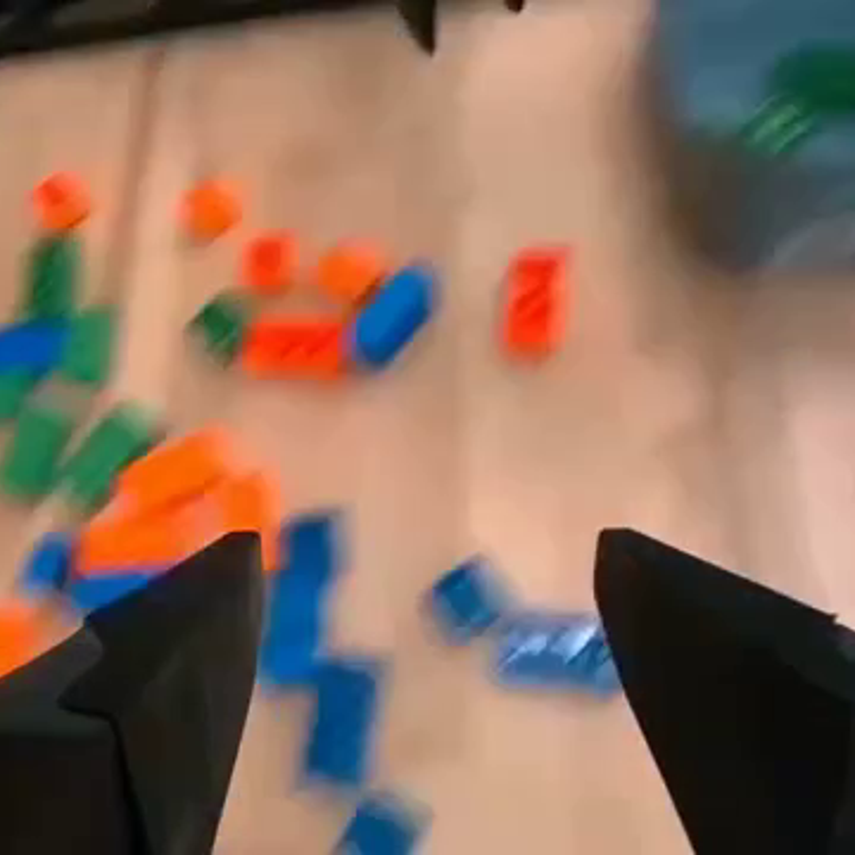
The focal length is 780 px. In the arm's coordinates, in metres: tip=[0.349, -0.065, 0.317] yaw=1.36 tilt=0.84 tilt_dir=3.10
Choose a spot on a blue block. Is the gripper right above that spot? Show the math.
Blue block: at (395, 312)
Going straight down, the gripper lands at: (497, 746)
Offset right in the image ≈ -0.041 m
Offset up in the image ≈ 0.242 m
Image right, in the arm's axes = (cos(yaw), sin(yaw)) = (cos(1.36), sin(1.36)) = (0.209, 0.978)
Image up, in the arm's axes = (-sin(yaw), cos(yaw)) = (-0.978, 0.209)
Move = offset right * image right + offset up * image up = -0.041 * (0.209, 0.978) + 0.242 * (-0.978, 0.209) = (-0.245, 0.010) m
New position = tip + move = (0.349, -0.065) + (-0.245, 0.010) = (0.104, -0.055) m
Distance to move = sqrt((-0.245)^2 + 0.010^2) = 0.245 m
Lined up (within 0.02 m)? 0.245 >= 0.02, so no
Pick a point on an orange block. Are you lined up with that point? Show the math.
Orange block: at (295, 345)
Going straight down, the gripper lands at: (497, 746)
Offset right in the image ≈ -0.106 m
Offset up in the image ≈ 0.232 m
Image right, in the arm's axes = (cos(yaw), sin(yaw)) = (cos(1.36), sin(1.36)) = (0.209, 0.978)
Image up, in the arm's axes = (-sin(yaw), cos(yaw)) = (-0.978, 0.209)
Move = offset right * image right + offset up * image up = -0.106 * (0.209, 0.978) + 0.232 * (-0.978, 0.209) = (-0.249, -0.055) m
New position = tip + move = (0.349, -0.065) + (-0.249, -0.055) = (0.100, -0.120) m
Distance to move = sqrt((-0.249)^2 + (-0.055)^2) = 0.255 m
Lined up (within 0.02 m)? 0.255 >= 0.02, so no
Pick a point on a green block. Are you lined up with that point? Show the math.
Green block: at (41, 431)
Going straight down, the gripper lands at: (497, 746)
Offset right in the image ≈ -0.271 m
Offset up in the image ≈ 0.187 m
Image right, in the arm's axes = (cos(yaw), sin(yaw)) = (cos(1.36), sin(1.36)) = (0.209, 0.978)
Image up, in the arm's axes = (-sin(yaw), cos(yaw)) = (-0.978, 0.209)
Move = offset right * image right + offset up * image up = -0.271 * (0.209, 0.978) + 0.187 * (-0.978, 0.209) = (-0.240, -0.226) m
New position = tip + move = (0.349, -0.065) + (-0.240, -0.226) = (0.109, -0.291) m
Distance to move = sqrt((-0.240)^2 + (-0.226)^2) = 0.330 m
Lined up (within 0.02 m)? 0.330 >= 0.02, so no
